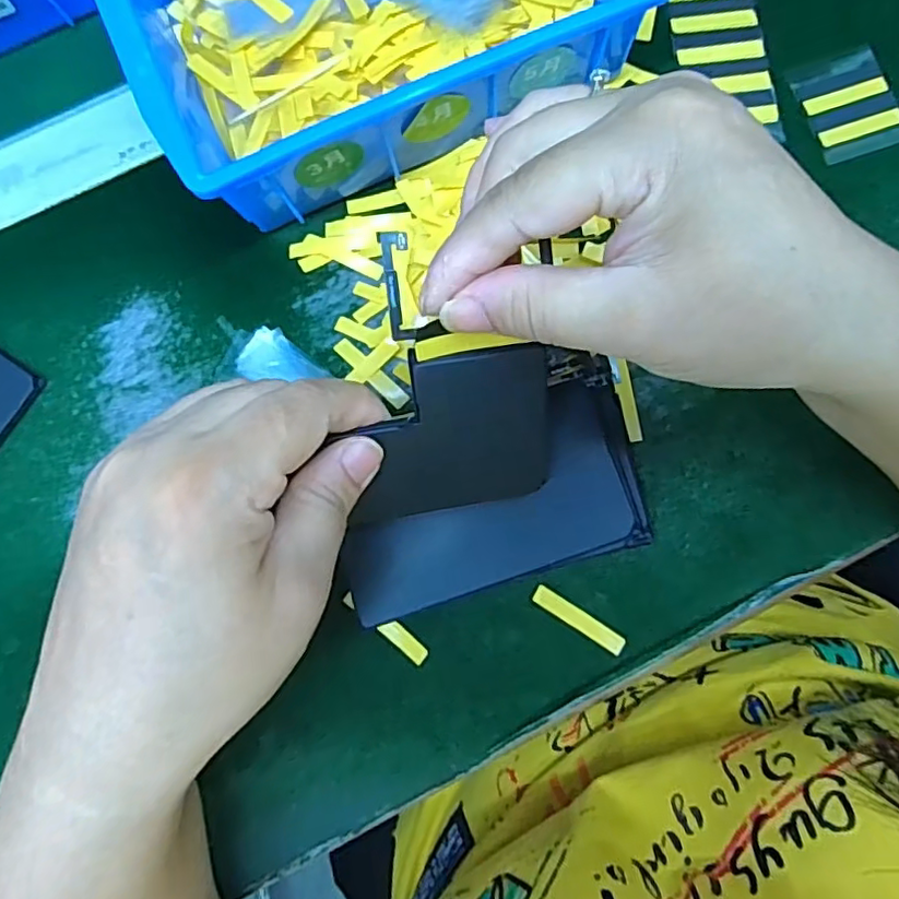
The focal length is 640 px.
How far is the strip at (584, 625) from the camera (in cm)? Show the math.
Endpoints: (534, 591), (624, 649)
Real size ≈ 4.2 cm
Apparent size = √((624 − 534)² + (649 − 591)²) = 107 px
Depth = focal length × real size / apparent size = 640 × 4.2 / 107 = 25.1 cm
